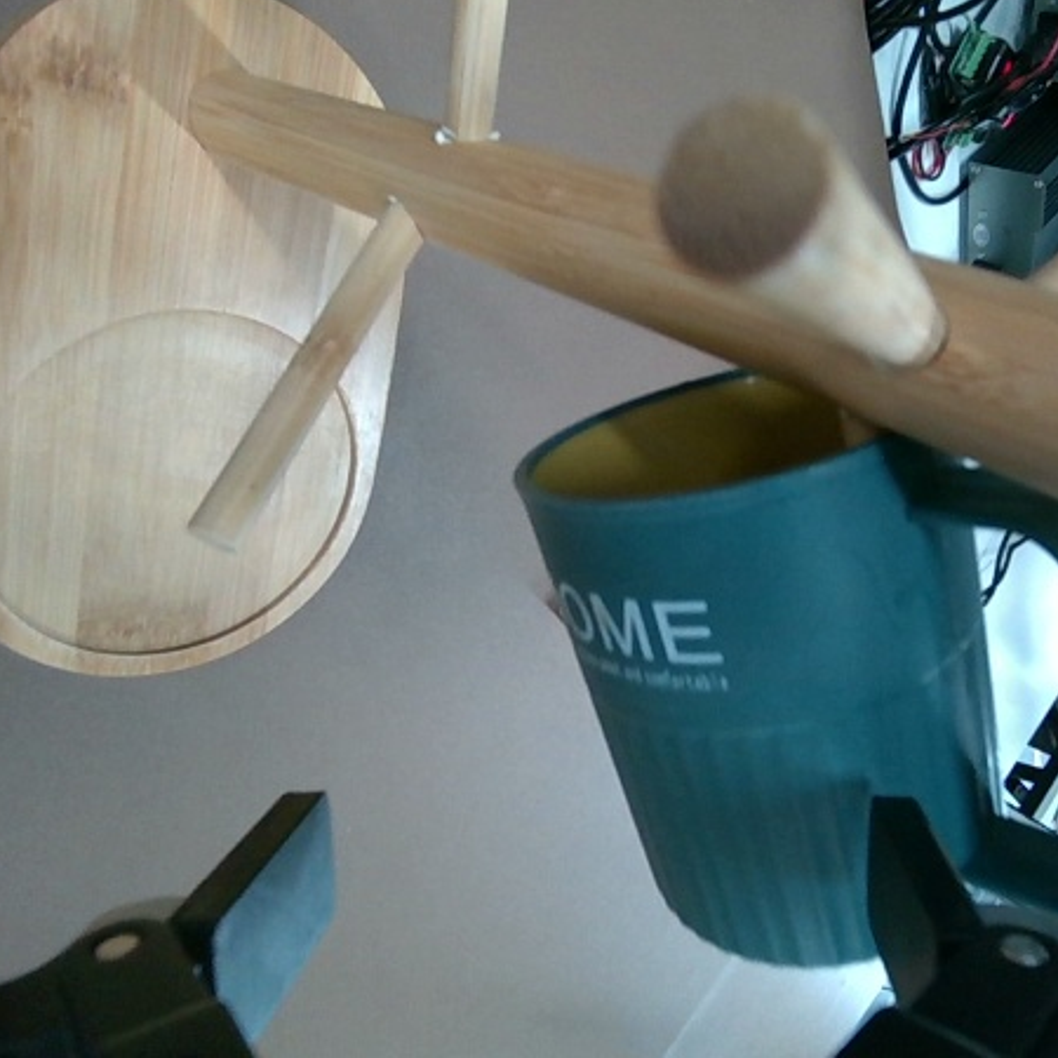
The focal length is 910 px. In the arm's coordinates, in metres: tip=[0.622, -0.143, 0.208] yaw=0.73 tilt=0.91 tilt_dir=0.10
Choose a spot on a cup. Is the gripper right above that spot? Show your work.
Cup: pixel (791, 706)
Going straight down, the gripper lands at: (146, 459)
Error right in the picture ≈ 0.022 m
Error up in the picture ≈ 0.035 m, after correcting for the viewing angle (in raw pixels, the point is below the landing spot)
Picture right, in the arm's axes = (cos(yaw), sin(yaw)) = (cos(0.73), sin(0.73)) = (0.745, 0.667)
Picture up, in the arm's axes = (-sin(yaw), cos(yaw)) = (-0.667, 0.745)
Move = error right · picture right + error up · picture up = 0.022 · (0.745, 0.667) + 0.035 · (-0.667, 0.745) = (-0.007, 0.041) m
New position = tip + move = (0.622, -0.143) + (-0.007, 0.041) = (0.615, -0.102) m
Distance to move = √((-0.007)² + 0.041²) = 0.042 m
Lined up (within 0.02 m)? 0.042 ≥ 0.02, so no
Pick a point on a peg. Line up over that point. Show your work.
Peg: pixel (791, 226)
Going straight down, the gripper lands at: (146, 459)
Error right in the picture ≈ -0.017 m, after correcting for the viewing angle (in raw pixels, the point is right of the landing spot)
Error up in the picture ≈ 0.124 m
Picture right, in the arm's axes = (cos(yaw), sin(yaw)) = (cos(0.73), sin(0.73)) = (0.745, 0.667)
Picture up, in the arm's axes = (-sin(yaw), cos(yaw)) = (-0.667, 0.745)
Move = error right · picture right + error up · picture up = -0.017 · (0.745, 0.667) + 0.124 · (-0.667, 0.745) = (-0.095, 0.081) m
New position = tip + move = (0.622, -0.143) + (-0.095, 0.081) = (0.527, -0.062) m
Distance to move = √((-0.095)² + 0.081²) = 0.125 m
Lined up before moving (within 0.02 m)? 0.125 ≥ 0.02, so no
